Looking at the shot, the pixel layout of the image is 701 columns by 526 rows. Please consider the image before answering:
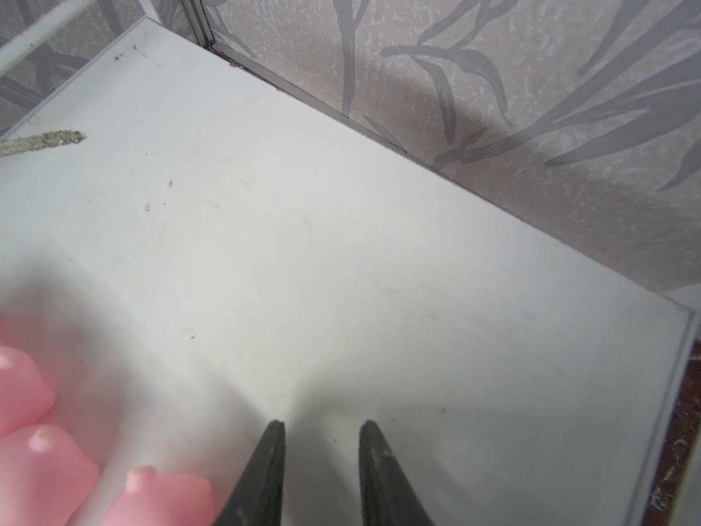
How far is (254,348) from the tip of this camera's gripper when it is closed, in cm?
3.5

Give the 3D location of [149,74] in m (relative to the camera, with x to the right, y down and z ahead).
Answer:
(-0.109, -0.095, 0.149)

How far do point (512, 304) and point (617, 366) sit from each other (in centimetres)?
3.6

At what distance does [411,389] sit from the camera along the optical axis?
0.344 ft

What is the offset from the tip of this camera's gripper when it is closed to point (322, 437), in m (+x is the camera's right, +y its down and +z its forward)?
(0.002, 0.004, 0.005)

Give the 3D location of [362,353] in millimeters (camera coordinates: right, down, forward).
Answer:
(4, 31, 108)

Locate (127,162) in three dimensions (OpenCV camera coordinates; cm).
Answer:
(-10.7, -4.5, 13.1)

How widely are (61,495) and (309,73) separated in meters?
0.65

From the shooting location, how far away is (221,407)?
0.10 meters

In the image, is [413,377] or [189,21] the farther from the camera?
[189,21]

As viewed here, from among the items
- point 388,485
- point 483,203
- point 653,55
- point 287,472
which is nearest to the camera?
point 388,485

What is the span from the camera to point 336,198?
0.422 ft

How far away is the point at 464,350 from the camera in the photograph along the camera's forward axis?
0.362 ft

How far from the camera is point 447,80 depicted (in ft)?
1.42

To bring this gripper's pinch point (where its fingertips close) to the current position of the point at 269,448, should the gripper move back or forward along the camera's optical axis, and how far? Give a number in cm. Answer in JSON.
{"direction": "back", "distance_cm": 1.7}

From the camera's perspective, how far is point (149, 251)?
0.382 feet

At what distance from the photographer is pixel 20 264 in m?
0.11

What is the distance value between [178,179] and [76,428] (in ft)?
0.32

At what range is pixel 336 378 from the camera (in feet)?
0.34

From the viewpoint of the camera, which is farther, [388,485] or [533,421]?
[533,421]

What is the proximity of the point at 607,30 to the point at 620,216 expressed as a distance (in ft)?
0.74

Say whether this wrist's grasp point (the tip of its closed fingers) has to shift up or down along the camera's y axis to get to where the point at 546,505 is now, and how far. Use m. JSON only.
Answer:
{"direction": "down", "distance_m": 0.018}

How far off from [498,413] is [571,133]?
41.4cm

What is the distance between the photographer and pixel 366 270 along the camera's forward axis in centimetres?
11.8

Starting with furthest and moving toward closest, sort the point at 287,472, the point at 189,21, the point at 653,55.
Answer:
the point at 189,21
the point at 653,55
the point at 287,472

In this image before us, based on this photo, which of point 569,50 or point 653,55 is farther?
point 569,50

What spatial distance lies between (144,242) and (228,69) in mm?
97
